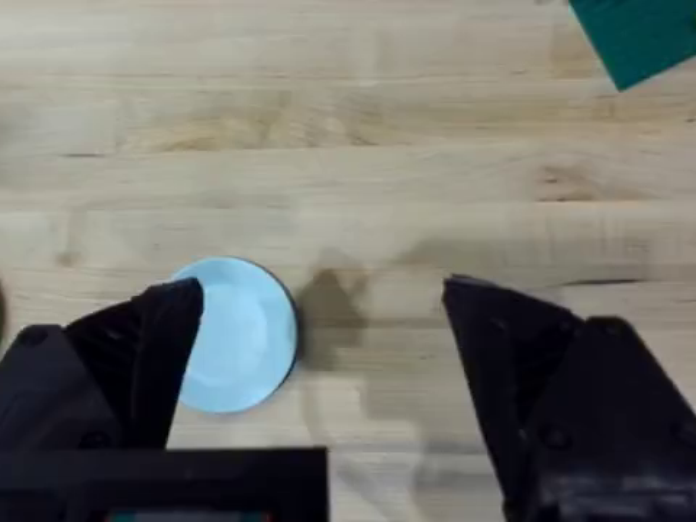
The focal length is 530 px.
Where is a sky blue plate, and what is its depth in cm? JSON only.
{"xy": [232, 334], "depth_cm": 39.5}
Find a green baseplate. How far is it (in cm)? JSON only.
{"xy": [669, 34], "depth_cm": 38.0}
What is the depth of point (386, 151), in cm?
39.8
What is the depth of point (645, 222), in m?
0.373
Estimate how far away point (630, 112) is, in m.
0.380
